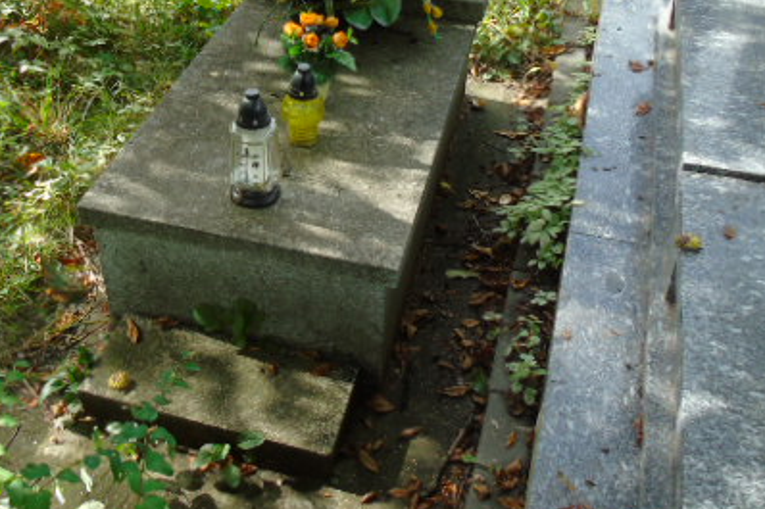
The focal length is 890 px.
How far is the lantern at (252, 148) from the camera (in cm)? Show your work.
Endpoints: (256, 88), (255, 208)
True size ≈ 25.9 cm
Apparent size = √((256 − 255)² + (208 − 88)²) = 120 px
Distance = focal length × true size / apparent size = 890 × 25.9 / 120 = 192.1 cm
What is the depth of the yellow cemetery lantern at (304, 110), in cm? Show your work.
Endpoints: (305, 62), (301, 147)
True size ≈ 18.8 cm
Apparent size = √((305 − 301)² + (147 − 62)²) = 85 px
Distance = focal length × true size / apparent size = 890 × 18.8 / 85 = 196.8 cm
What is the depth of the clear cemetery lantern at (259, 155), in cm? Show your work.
Endpoints: (257, 89), (254, 208)
True size ≈ 25.7 cm
Apparent size = √((257 − 254)² + (208 − 89)²) = 119 px
Distance = focal length × true size / apparent size = 890 × 25.7 / 119 = 192.2 cm
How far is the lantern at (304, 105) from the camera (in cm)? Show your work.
Endpoints: (306, 63), (301, 147)
True size ≈ 18.6 cm
Apparent size = √((306 − 301)² + (147 − 63)²) = 84 px
Distance = focal length × true size / apparent size = 890 × 18.6 / 84 = 197.1 cm
